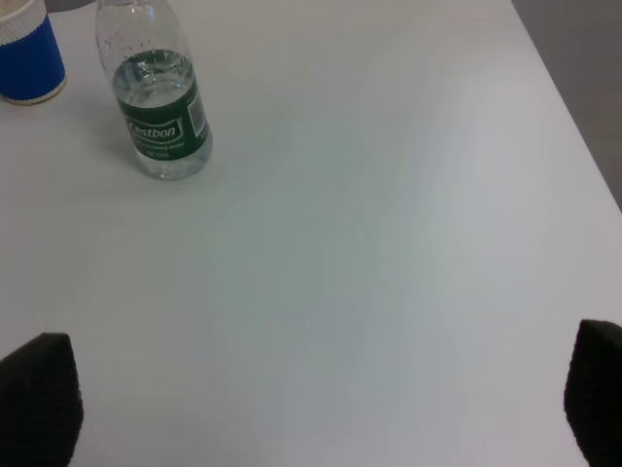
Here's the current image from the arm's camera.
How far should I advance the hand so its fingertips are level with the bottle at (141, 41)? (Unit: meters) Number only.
0.298
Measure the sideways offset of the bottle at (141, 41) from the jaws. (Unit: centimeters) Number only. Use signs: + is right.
-11.0
